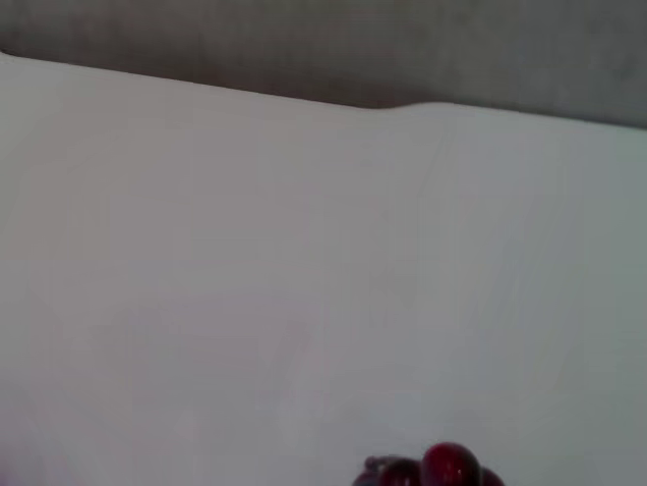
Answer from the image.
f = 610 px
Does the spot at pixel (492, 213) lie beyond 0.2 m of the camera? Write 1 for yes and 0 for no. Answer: 1
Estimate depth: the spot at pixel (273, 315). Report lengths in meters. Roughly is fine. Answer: Estimated at 0.33 m.
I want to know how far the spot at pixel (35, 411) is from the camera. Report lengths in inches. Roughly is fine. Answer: 11 in or so.
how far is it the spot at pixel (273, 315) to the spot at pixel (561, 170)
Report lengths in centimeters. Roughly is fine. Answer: About 24 cm.
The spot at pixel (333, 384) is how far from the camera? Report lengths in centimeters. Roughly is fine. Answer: The spot at pixel (333, 384) sits about 30 cm away.
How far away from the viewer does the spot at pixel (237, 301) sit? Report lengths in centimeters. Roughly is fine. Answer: 34 cm or so.
